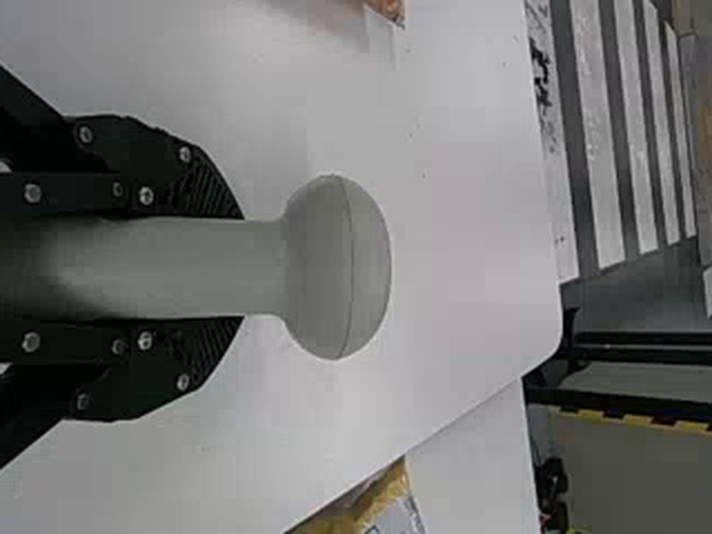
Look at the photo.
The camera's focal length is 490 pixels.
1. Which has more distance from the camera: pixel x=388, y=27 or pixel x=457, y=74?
pixel x=457, y=74
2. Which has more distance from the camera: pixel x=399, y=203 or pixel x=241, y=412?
pixel x=399, y=203
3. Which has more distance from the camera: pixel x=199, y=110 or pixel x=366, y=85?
pixel x=366, y=85
